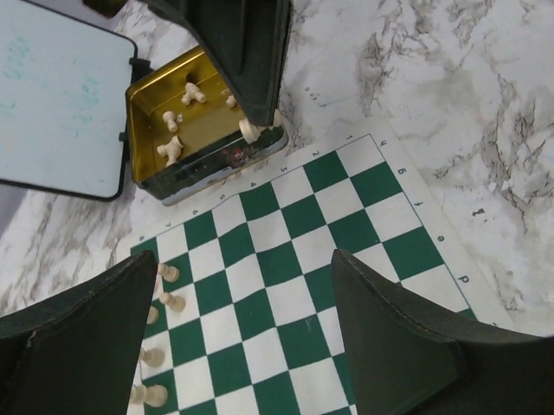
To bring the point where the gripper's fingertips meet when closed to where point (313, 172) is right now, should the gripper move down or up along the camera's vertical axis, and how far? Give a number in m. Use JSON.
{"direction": "up", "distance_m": 0.056}

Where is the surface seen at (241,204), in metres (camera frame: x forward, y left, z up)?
(0.398, 0.039, 0.003)

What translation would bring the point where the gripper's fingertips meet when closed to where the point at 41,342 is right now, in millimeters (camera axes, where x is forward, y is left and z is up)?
(-81, 30, -5)

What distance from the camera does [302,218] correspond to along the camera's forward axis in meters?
0.366

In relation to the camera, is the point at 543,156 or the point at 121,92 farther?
the point at 121,92

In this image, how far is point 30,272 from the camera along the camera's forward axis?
1.574 feet

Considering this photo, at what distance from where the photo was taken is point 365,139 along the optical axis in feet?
1.246

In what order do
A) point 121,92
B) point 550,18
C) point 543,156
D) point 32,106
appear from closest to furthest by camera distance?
point 543,156
point 550,18
point 32,106
point 121,92

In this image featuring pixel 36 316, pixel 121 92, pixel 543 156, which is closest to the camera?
pixel 36 316

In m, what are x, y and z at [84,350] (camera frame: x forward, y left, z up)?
(0.084, 0.045, -0.033)

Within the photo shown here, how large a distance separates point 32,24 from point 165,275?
40.0 cm

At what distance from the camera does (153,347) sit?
354 mm

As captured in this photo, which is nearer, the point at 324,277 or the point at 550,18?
the point at 324,277

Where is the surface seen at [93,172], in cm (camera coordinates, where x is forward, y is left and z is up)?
(44.1, 22.2, 4.2)

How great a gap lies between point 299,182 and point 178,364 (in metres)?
0.211

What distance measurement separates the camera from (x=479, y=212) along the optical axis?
310 millimetres

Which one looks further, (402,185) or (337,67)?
(337,67)

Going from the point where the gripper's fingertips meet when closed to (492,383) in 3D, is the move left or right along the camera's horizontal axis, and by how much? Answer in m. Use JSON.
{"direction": "right", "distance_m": 0.044}

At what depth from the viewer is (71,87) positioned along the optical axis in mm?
479

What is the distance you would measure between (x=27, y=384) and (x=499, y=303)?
0.299 meters

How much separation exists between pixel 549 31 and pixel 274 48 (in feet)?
0.970

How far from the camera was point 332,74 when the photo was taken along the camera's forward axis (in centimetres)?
43.6

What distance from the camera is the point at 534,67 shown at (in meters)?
0.349

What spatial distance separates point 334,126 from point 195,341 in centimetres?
25.9

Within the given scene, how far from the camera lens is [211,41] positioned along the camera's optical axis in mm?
236

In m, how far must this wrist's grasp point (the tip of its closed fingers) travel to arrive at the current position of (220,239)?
0.246

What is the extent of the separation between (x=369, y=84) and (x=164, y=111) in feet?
0.900
